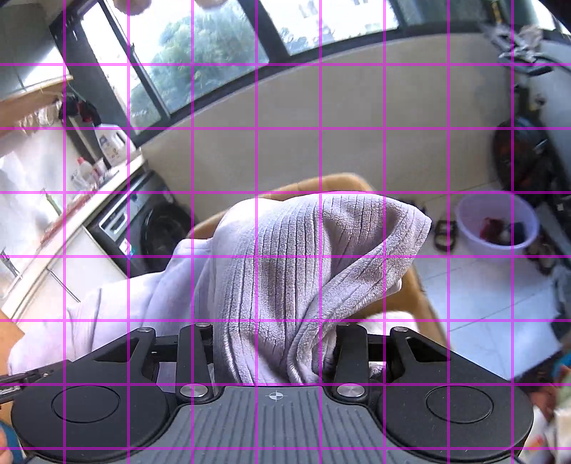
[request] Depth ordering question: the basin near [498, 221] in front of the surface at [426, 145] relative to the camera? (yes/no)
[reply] Yes.
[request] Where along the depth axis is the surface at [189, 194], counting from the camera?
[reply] 150.7cm.
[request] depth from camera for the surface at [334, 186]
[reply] 44.6cm.
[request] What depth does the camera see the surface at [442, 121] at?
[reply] 109.3cm.
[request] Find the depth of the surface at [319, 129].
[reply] 123.1cm.
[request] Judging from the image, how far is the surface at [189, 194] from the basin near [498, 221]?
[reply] 174.3cm.
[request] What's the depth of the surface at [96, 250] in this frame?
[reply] 94.4cm.
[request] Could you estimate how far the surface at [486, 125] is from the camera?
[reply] 103.3cm.
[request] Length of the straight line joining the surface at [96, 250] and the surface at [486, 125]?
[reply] 208.8cm.
